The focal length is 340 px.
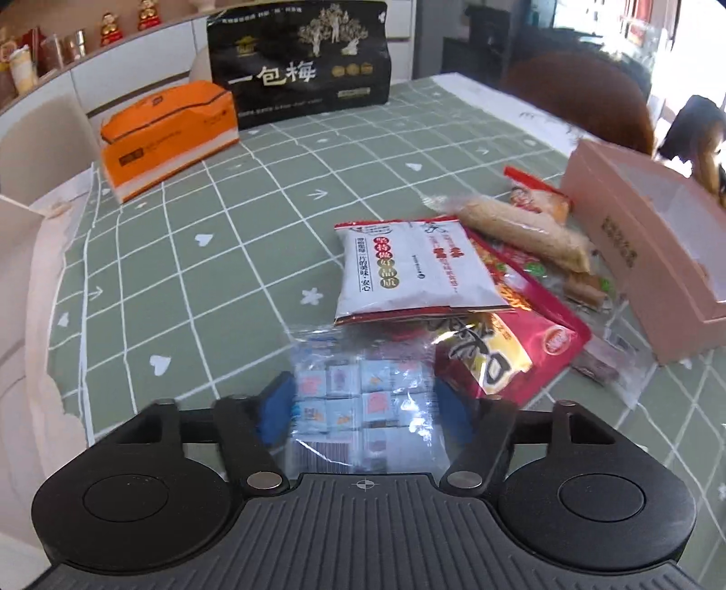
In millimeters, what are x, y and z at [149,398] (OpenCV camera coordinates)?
(-118, 54, 154)

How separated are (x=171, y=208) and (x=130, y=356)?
5.98 inches

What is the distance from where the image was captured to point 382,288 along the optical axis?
0.542 feet

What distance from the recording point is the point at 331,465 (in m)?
0.12

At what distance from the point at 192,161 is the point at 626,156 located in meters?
0.45

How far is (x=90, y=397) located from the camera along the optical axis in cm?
14.9

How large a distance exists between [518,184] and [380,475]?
27.5cm

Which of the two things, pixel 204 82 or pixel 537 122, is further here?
pixel 537 122

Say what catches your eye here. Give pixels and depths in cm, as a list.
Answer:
- orange tissue box [168,136]: 27.2 cm
- tablecloth [182,254]: 22.4 cm
- pink box wall [635,254]: 19.0 cm

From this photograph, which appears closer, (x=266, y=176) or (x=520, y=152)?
(x=266, y=176)

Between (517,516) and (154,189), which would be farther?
(154,189)

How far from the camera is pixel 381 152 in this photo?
31.7 centimetres

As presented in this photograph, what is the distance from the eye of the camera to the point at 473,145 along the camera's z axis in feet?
1.12

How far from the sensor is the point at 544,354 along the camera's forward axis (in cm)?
15.7

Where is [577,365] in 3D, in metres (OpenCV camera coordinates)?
(0.127, 0.039, 0.170)

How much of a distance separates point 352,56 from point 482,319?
0.39 meters

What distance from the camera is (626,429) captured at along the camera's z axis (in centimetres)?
14.2

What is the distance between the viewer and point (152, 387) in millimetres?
158
